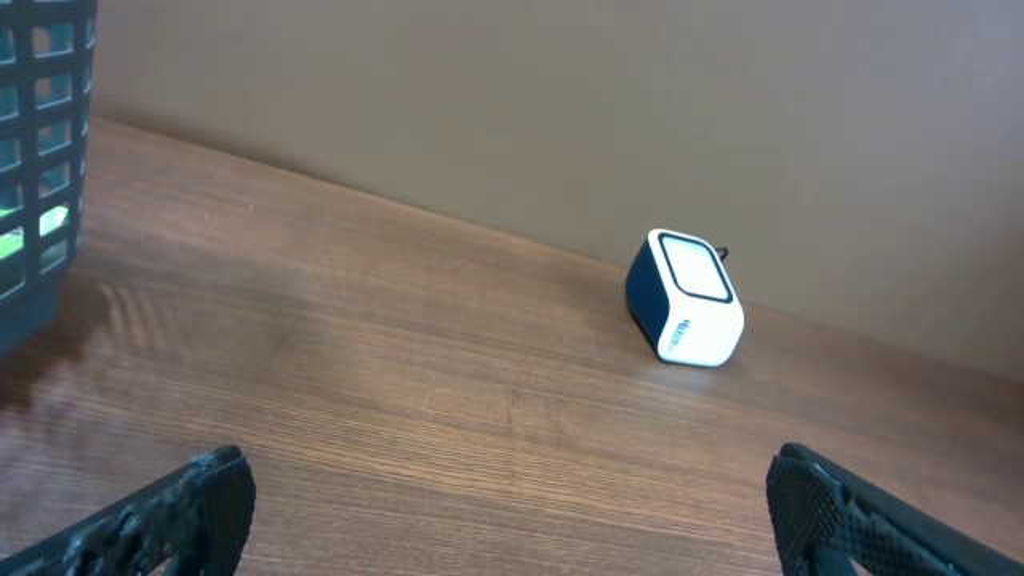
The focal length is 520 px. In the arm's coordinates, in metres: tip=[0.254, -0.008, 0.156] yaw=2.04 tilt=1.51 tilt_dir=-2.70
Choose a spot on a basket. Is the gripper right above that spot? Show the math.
Basket: pixel (48, 29)
Where the gripper would land: below the picture
Error right in the picture ≈ -0.215 m
Error up in the picture ≈ 0.191 m
Picture right, in the arm's axes = (cos(yaw), sin(yaw)) = (cos(2.04), sin(2.04)) = (-0.452, 0.892)
Picture up, in the arm's axes = (-sin(yaw), cos(yaw)) = (-0.892, -0.452)
Move = error right × picture right + error up × picture up = -0.215 × (-0.452, 0.892) + 0.191 × (-0.892, -0.452) = (-0.073, -0.278) m
New position = tip + move = (0.254, -0.008) + (-0.073, -0.278) = (0.181, -0.286) m
Length of the move = √((-0.073)² + (-0.278)²) = 0.287 m
Lined up (within 0.02 m)? 0.287 ≥ 0.02, so no
